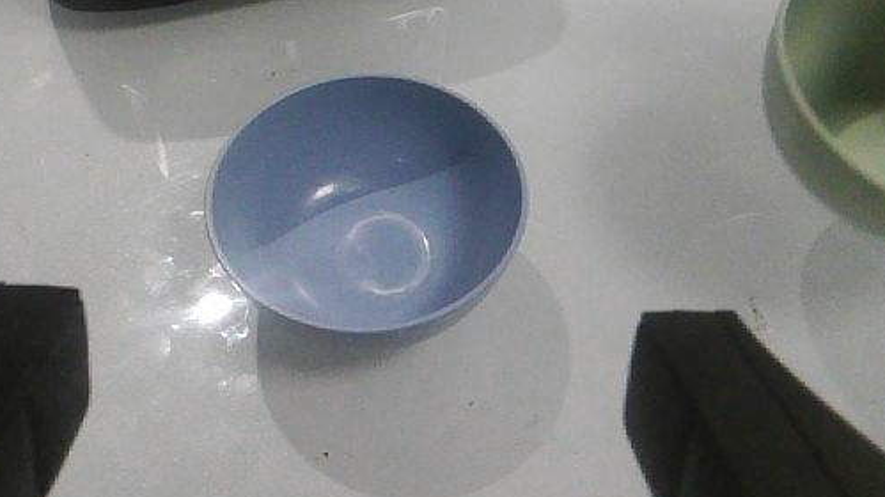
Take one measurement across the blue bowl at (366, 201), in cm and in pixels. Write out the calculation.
Physical size ≈ 13.3 cm
Edge pixels: (208, 205), (524, 205)
Size in the image = 524 - 208 = 316 px
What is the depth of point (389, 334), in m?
0.328
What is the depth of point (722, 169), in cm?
43.3
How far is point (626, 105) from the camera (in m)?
0.464
